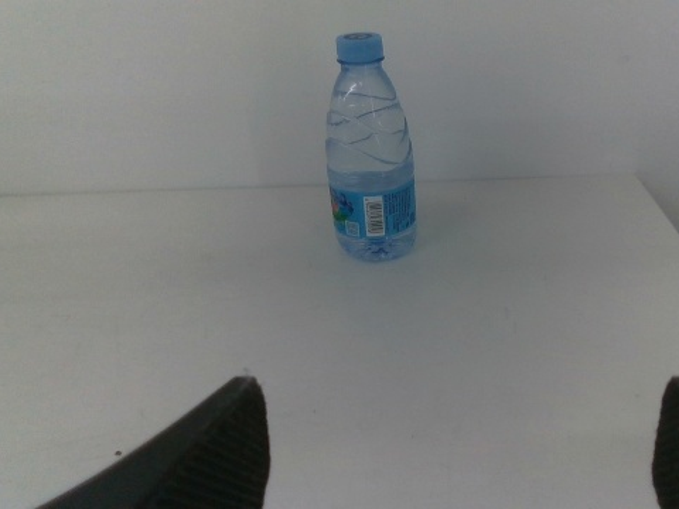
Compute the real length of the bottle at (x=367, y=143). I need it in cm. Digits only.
16.6
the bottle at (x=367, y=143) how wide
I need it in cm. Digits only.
6.1
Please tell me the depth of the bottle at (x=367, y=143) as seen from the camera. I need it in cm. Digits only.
46.0
